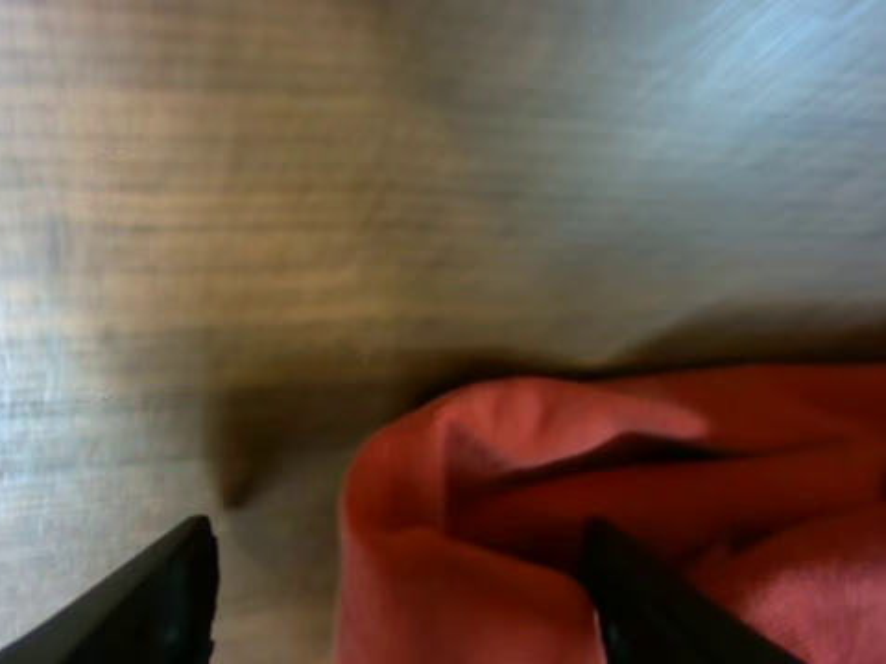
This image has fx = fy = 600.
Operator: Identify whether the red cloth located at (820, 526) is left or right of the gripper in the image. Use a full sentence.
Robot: Relative to the gripper, the red cloth located at (820, 526) is on the right.
